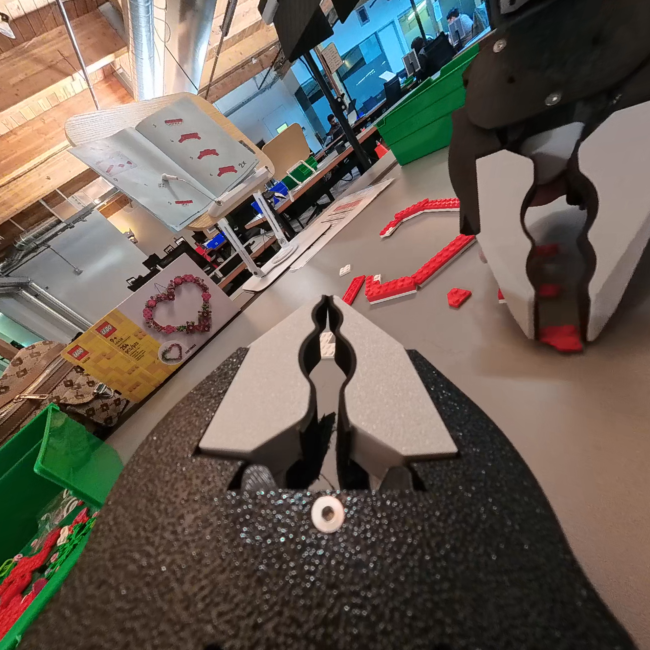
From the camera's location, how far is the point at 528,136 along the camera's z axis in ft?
0.48

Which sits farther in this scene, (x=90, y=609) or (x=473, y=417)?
(x=473, y=417)

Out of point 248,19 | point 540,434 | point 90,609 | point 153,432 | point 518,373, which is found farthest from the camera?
point 248,19

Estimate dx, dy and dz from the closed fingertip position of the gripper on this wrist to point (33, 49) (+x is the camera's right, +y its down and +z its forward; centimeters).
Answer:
(-320.2, -300.8, 284.2)

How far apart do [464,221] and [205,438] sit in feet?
0.64

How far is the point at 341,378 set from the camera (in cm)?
22.4

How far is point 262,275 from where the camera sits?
60.0 centimetres

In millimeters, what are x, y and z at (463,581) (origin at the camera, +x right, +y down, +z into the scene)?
(21, 40, 42)

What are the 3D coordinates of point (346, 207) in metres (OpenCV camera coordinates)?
(0.050, -0.275, 0.640)

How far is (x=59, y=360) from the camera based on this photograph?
484mm

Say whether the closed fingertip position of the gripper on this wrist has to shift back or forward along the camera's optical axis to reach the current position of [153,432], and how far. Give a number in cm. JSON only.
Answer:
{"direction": "back", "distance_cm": 8.4}

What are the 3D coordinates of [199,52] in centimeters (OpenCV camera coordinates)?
(-159.3, -346.3, 346.3)

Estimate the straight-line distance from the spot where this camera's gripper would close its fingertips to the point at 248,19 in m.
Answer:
7.36

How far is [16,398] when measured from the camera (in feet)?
1.32

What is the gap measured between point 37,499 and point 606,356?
1.898 feet

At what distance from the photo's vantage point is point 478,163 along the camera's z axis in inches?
5.89

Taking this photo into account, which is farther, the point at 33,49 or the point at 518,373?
the point at 33,49

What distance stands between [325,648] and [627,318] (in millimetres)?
183

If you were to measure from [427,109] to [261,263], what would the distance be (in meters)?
1.46

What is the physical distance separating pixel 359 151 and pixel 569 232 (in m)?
0.78

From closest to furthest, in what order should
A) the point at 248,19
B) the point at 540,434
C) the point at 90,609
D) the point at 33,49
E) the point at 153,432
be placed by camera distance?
the point at 90,609
the point at 153,432
the point at 540,434
the point at 33,49
the point at 248,19

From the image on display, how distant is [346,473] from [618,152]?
0.666 feet

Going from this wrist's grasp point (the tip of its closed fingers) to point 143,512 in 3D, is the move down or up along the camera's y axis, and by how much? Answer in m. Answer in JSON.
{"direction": "down", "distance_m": 0.052}

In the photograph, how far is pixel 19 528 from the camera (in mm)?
333

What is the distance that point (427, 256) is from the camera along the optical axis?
28.2cm

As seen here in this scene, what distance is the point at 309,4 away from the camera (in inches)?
20.86
